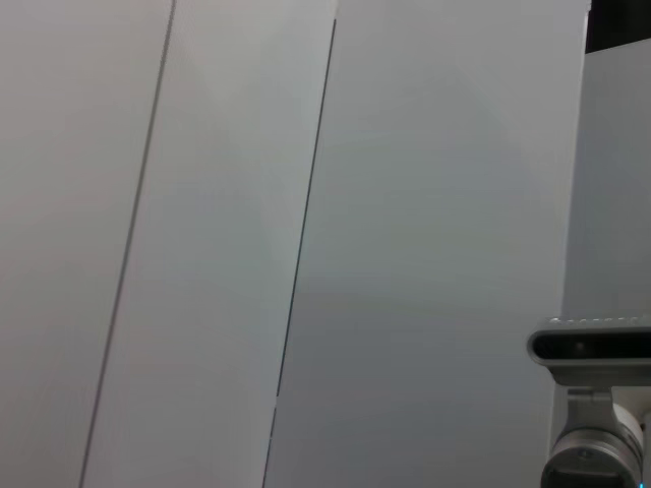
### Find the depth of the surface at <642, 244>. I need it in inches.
48.1 in

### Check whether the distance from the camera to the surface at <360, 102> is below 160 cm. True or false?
True

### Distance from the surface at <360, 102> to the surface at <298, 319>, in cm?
34.2 cm

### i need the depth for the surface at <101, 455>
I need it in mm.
615 mm

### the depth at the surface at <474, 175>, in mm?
873 mm

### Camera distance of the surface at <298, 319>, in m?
0.910 m

